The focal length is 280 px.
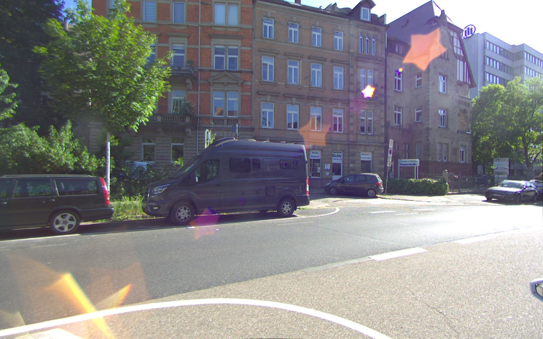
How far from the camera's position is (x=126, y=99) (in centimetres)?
929

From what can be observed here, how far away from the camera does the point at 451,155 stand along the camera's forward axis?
3076 cm

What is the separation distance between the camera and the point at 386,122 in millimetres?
28056

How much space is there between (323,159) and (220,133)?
9.64 metres

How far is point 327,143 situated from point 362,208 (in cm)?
1306

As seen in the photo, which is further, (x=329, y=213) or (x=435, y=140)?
(x=435, y=140)

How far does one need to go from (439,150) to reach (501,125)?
657 inches

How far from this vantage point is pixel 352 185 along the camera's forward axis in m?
19.9

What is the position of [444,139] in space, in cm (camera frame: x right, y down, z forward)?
(1848, -337, 3010)

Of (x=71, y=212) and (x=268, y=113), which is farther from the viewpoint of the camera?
(x=268, y=113)

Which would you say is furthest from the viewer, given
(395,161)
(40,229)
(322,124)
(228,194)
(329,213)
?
(395,161)

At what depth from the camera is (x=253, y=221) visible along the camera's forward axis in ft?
30.3

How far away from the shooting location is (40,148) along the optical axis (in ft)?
37.0

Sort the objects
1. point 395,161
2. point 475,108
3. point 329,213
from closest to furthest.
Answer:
point 329,213 < point 395,161 < point 475,108

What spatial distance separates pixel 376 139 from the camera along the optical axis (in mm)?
27553

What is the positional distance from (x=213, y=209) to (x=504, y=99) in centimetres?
4432

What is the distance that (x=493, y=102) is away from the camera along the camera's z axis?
128 ft

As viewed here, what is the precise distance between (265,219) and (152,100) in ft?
18.0

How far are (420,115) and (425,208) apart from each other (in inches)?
724

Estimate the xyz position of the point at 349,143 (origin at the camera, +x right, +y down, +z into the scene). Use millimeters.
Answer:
(7216, -2574, 26499)

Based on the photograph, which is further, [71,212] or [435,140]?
[435,140]

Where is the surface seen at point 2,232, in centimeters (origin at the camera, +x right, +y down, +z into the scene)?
(-613, 133, 629)

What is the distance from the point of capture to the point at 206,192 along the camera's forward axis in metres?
8.75
